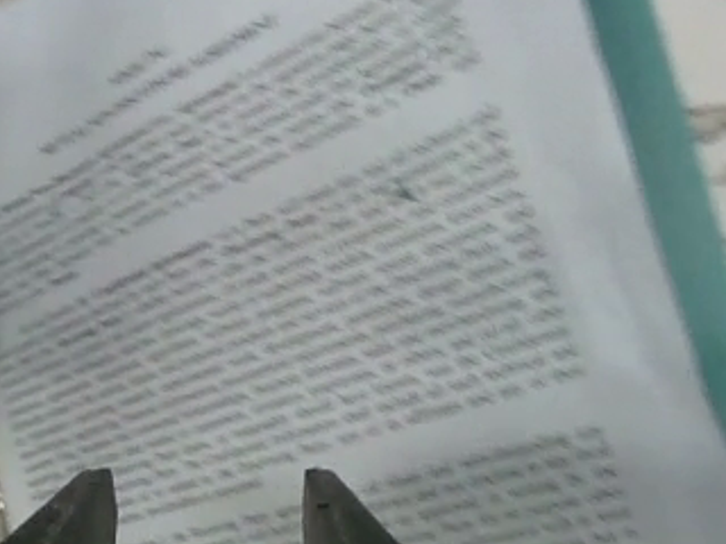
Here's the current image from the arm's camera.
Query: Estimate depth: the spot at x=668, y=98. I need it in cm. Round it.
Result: 19
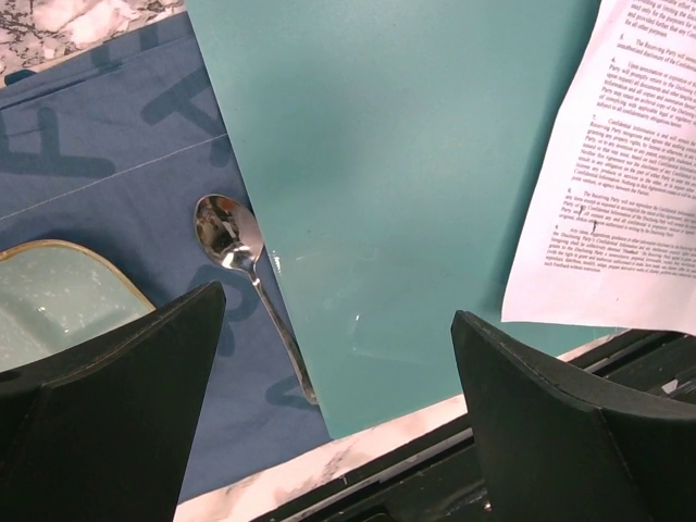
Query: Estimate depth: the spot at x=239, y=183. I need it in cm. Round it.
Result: 25
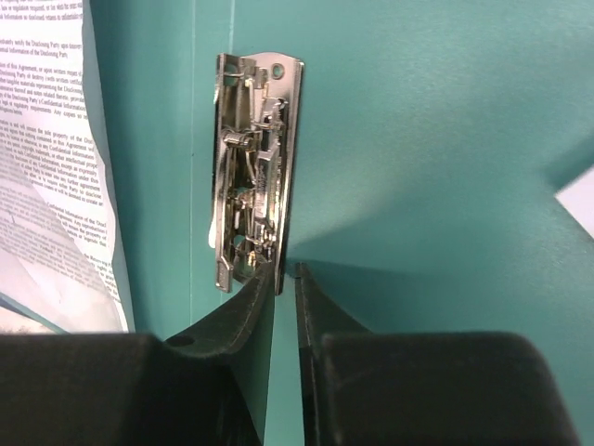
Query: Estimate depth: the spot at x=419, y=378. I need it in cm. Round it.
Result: 3
